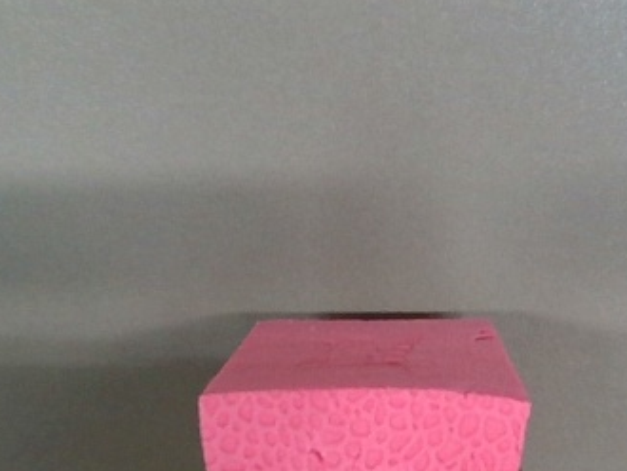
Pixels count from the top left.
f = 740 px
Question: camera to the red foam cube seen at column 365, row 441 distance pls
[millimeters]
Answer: 127

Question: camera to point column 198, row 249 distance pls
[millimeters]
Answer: 216

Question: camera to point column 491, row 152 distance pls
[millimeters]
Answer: 199

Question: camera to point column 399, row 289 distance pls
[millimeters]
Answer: 209

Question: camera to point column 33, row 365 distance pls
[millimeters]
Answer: 230

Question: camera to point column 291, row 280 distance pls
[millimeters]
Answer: 213

